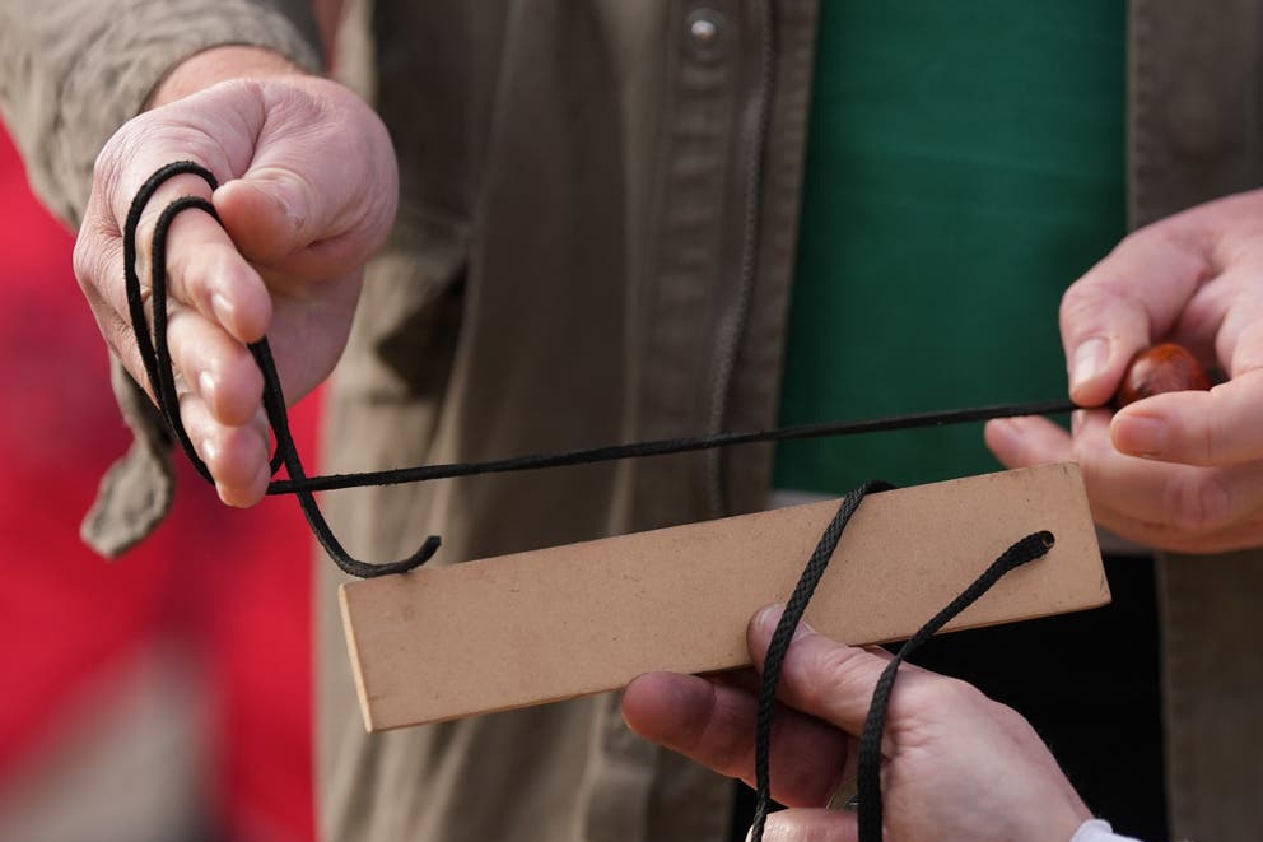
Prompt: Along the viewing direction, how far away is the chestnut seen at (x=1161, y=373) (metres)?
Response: Roughly 0.711 m.

